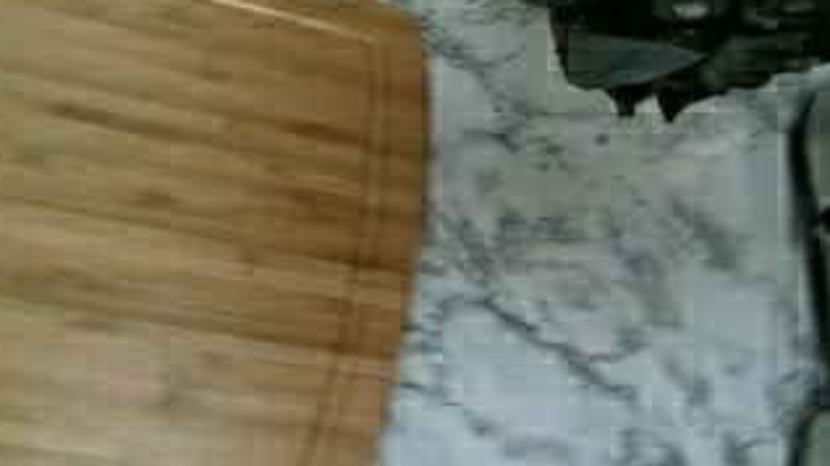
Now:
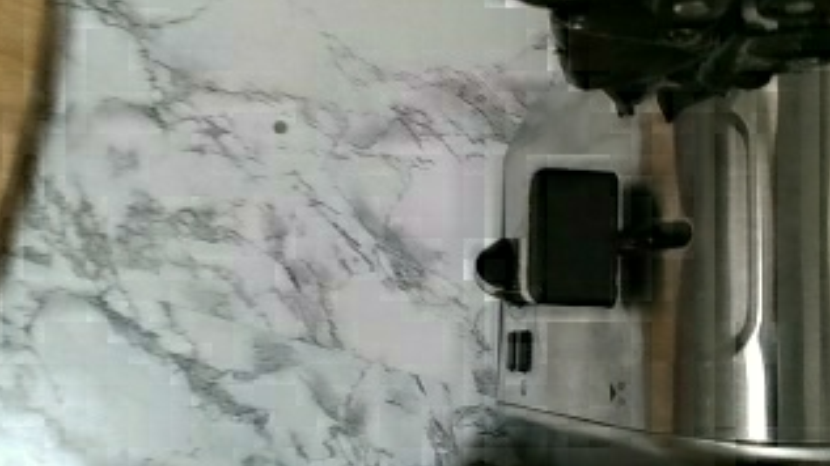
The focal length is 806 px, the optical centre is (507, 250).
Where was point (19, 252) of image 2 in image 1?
[421, 268]
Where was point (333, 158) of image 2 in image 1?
[647, 161]
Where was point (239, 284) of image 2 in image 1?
[594, 278]
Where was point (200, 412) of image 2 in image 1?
[581, 393]
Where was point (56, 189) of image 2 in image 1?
[440, 211]
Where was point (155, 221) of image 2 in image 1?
[521, 230]
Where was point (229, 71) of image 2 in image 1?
[554, 97]
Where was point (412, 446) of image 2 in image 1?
[751, 412]
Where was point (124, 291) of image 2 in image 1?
[507, 293]
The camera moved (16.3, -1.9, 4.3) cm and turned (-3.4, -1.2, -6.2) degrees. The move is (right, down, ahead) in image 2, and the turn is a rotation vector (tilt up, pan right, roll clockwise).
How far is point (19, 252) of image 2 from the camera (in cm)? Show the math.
Match in image 1: (421, 268)
Lens distortion: small
With the camera's turn undone = (421, 268) rotated by (3.4, 1.2, 6.2) degrees = (439, 212)
Parallax in x = 439 - 19 = 420 px
Pixels from centre = 439 - 507 = -68 px
Depth = (focal length × move right - pixels from centre × move ahead) / parallax = (806 × 16.3 - (-68) × 4.3) / 420 = (13137.8 - (-292.4)) / 420 = 13430.2 / 420 = 32.0 cm
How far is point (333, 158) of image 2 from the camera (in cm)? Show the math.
Match in image 1: (647, 161)
Lens distortion: small
With the camera's turn undone = (647, 161) rotated by (3.4, 1.2, 6.2) degrees = (677, 129)
Parallax in x = 677 - 333 = 344 px
Pixels from centre = 677 - 507 = 170 px
Depth = (focal length × move right - pixels from centre × move ahead) / parallax = (806 × 16.3 - 170 × 4.3) / 344 = (13137.8 - 731) / 344 = 12406.8 / 344 = 36.1 cm
